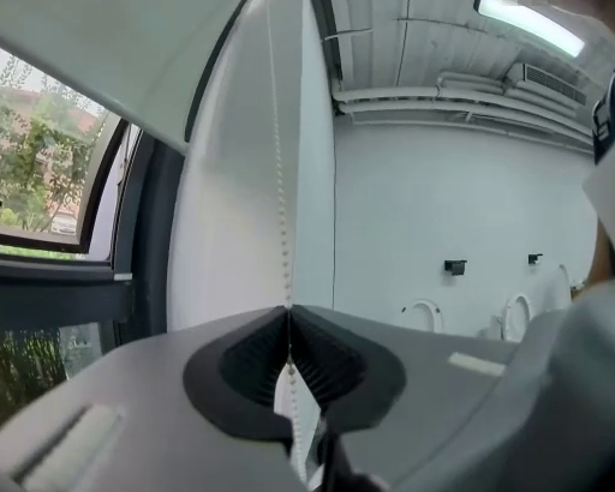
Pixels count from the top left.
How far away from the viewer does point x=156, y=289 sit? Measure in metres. 0.24 m
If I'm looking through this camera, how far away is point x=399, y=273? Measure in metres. 1.61 m
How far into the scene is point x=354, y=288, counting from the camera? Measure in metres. 1.66 m
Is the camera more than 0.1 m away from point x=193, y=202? yes
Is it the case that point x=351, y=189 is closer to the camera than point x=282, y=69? no
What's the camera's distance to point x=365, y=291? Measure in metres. 1.64 m
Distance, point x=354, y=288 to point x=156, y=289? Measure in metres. 1.60 m
